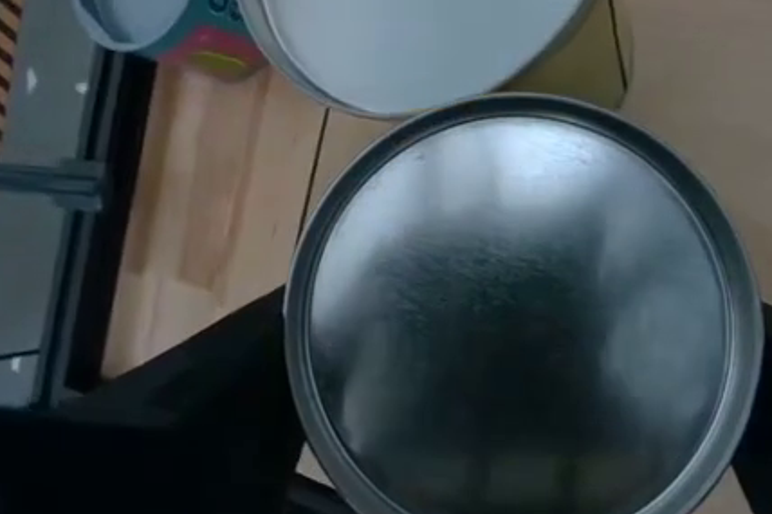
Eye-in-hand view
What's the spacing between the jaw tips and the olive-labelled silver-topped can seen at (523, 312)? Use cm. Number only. 2.9
